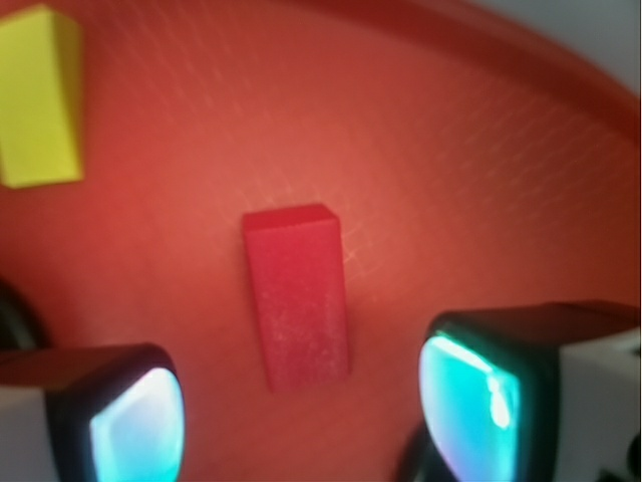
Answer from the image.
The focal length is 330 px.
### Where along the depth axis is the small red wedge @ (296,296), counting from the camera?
11.0 cm

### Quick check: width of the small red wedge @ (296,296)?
3.0 cm

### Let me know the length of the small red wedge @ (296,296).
6.3 cm

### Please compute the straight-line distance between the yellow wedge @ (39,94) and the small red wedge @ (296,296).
11.3 cm

